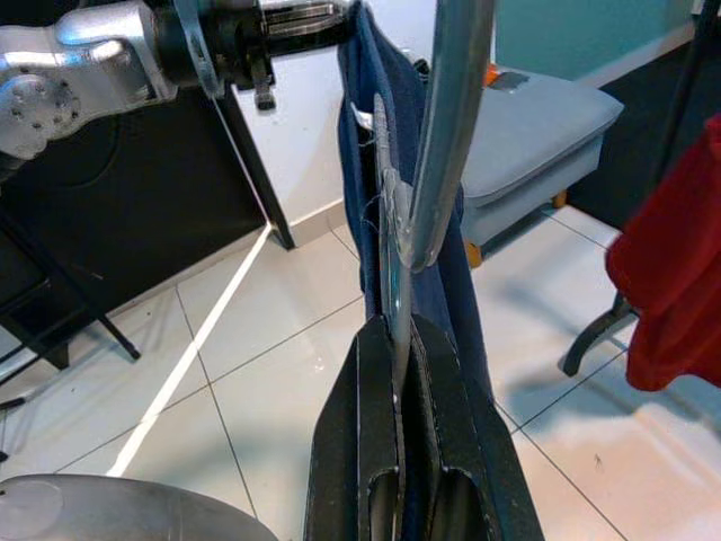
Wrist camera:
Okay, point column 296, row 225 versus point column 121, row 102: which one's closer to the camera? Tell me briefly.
point column 121, row 102
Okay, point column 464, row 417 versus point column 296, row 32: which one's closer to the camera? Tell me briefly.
point column 464, row 417
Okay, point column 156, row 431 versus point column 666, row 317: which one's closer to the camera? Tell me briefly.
point column 666, row 317
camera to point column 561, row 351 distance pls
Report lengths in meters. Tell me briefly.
I'd say 1.029 m.
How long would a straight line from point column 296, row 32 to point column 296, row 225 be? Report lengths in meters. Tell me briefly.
Straight line: 1.202 m.
